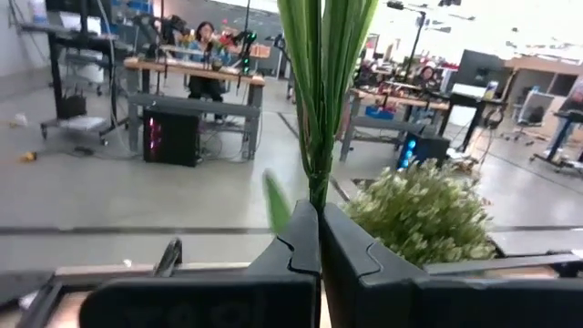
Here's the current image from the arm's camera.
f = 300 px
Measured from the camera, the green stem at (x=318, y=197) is 0.10 m away.
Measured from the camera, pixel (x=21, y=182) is 1.96 m away.
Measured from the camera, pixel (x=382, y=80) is 3.57 m away.
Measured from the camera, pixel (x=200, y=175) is 2.53 m away.
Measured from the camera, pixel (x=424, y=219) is 0.32 m away.
